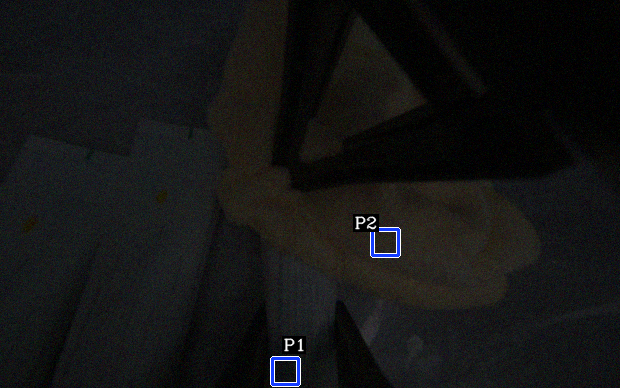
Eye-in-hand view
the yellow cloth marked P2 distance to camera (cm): 7
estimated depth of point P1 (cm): 7
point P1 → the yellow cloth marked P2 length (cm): 5
